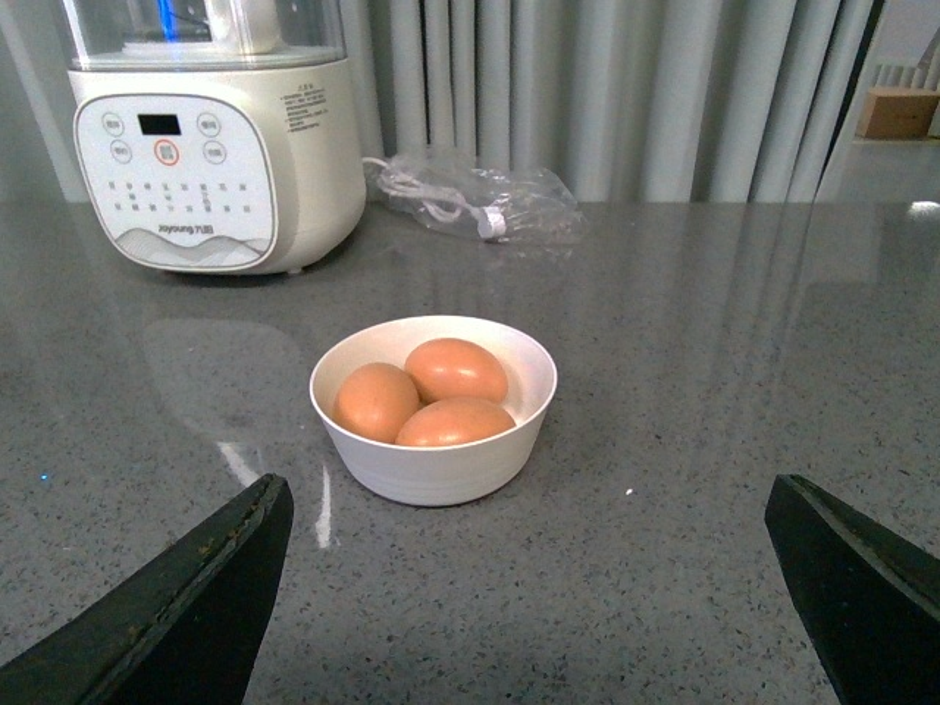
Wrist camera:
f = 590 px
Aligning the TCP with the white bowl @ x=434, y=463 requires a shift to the left.
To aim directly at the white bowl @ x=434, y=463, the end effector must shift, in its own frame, down.
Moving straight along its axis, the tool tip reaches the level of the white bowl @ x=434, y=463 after 111mm.
